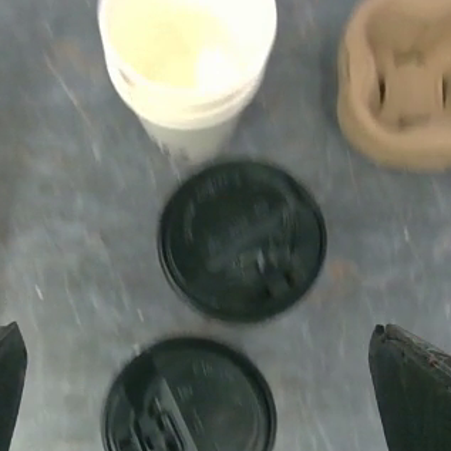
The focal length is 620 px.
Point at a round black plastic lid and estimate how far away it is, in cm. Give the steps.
Location: (241, 224)
Edge pixels: (184, 182), (299, 298)
Span in pixels = sqrt((299 - 184)^2 + (298 - 182)^2) = 163 px
Actual span: about 8.5 cm
Depth = focal length * actual span / span in pixels = 620 * 8.5 / 163 = 32.3 cm
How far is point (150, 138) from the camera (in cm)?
44.5
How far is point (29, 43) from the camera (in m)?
0.453
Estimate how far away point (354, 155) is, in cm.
44.3
